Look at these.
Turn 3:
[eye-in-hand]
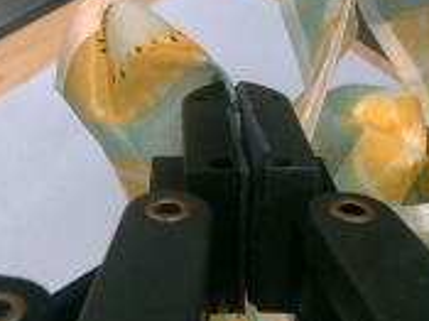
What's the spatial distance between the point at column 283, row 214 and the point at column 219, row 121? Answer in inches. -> 1.0 inches.
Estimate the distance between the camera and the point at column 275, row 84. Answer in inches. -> 16.6 inches.
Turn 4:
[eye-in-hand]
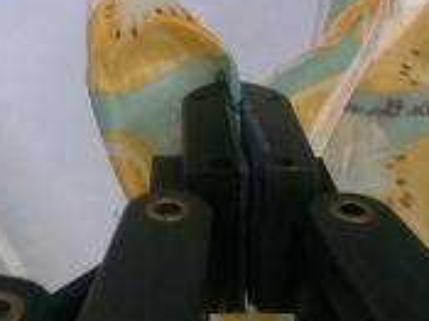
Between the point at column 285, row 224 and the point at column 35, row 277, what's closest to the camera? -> The point at column 285, row 224.
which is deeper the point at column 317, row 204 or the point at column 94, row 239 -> The point at column 94, row 239.
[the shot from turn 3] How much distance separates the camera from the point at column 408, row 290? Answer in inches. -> 2.4 inches.
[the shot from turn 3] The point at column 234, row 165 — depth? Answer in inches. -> 3.4 inches.
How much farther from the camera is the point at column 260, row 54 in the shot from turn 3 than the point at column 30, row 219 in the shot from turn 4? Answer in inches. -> 8.8 inches.
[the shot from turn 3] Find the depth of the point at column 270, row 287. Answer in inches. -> 3.5 inches.
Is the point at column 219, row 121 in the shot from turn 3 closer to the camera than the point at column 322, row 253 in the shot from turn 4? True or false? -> False.
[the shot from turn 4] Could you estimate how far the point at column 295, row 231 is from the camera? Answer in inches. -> 3.4 inches.
